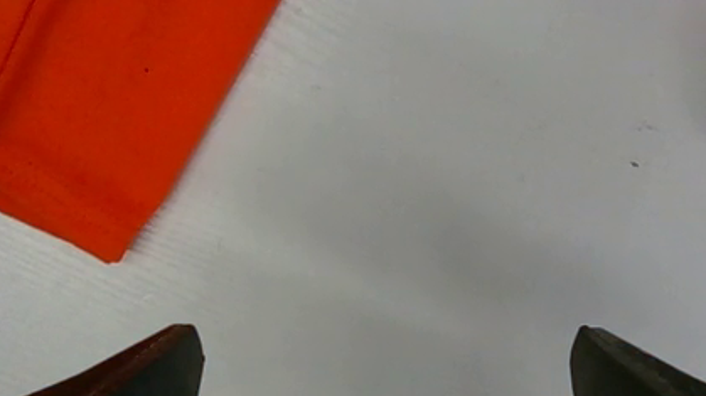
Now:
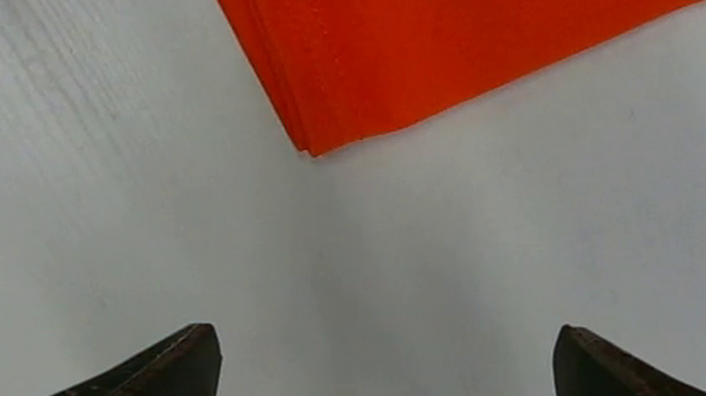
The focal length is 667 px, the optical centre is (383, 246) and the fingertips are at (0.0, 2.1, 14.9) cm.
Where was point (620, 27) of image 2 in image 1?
[255, 36]
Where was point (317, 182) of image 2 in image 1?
[134, 276]
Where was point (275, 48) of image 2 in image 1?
[40, 215]
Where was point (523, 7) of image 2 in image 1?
[179, 72]
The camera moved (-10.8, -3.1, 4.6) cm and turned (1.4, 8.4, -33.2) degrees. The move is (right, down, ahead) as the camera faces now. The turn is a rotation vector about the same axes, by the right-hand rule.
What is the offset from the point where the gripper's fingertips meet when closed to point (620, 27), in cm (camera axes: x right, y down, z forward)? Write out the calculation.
Same point in image 1: (255, 36)
Lens distortion: small
Without the rotation = (255, 36) rotated by (-1.4, -8.4, 33.2) degrees = (293, -16)
Disparity in x = 293 - 620 = -327 px
Pixels from centre = 293 - 383 = -90 px
Depth = (focal length * move right - pixels from centre * move ahead) / disparity = (667 * (-10.8) - (-90) * 4.6) / (-327) = (-7203.6 - (-414)) / (-327) = -6789.6 / (-327) = 20.8 cm
Right of the camera = (x - centre x) * depth / focal length = (620 - 383) * 20.8 / 667 = 7.4 cm
Down from the camera = (y - centre y) * depth / focal length = (27 - 246) * 20.8 / 667 = -6.8 cm
From the fingertips = (right, down, depth) - fingertips = (7.4, -6.8, 20.8) - (0.0, 2.1, 14.9) = (7.4, -8.9, 5.9) cm
Would the fingertips close on that exact spot? no
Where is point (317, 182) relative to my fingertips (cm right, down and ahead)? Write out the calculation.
Same point in image 1: (134, 276)
Lens distortion: small
Without the rotation = (134, 276) rotated by (-1.4, -8.4, 33.2) degrees = (43, 114)
Disparity in x = 43 - 317 = -274 px
Pixels from centre = 43 - 383 = -340 px
Depth = (focal length * move right - pixels from centre * move ahead) / disparity = (667 * (-10.8) - (-340) * 4.6) / (-274) = (-7203.6 - (-1564)) / (-274) = -5639.6 / (-274) = 20.6 cm
Right of the camera = (x - centre x) * depth / focal length = (317 - 383) * 20.6 / 667 = -2.0 cm
Down from the camera = (y - centre y) * depth / focal length = (182 - 246) * 20.6 / 667 = -2.0 cm
From the fingertips = (right, down, depth) - fingertips = (-2.0, -2.0, 20.6) - (0.0, 2.1, 14.9) = (-2.0, -4.1, 5.7) cm
Would the fingertips close on that exact spot? no
